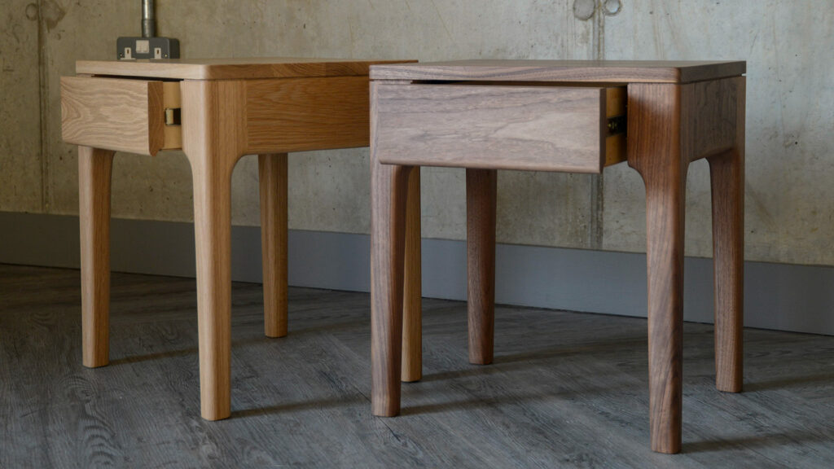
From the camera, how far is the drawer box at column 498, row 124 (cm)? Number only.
195.1
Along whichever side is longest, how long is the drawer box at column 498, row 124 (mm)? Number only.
328
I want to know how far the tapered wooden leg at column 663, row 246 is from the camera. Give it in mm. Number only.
1949
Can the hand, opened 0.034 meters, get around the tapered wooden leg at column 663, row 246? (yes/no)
No.
